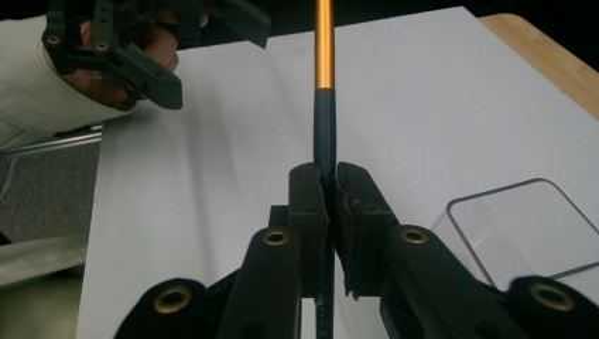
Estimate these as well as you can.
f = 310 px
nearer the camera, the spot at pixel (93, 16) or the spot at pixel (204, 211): the spot at pixel (93, 16)
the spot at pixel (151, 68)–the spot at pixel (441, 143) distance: 0.26 m
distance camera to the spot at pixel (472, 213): 0.16 m
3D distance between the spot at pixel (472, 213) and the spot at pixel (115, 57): 0.21 m
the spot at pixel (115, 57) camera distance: 0.17 m
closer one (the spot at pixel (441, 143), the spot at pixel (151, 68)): the spot at pixel (151, 68)
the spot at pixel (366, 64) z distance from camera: 0.38 m
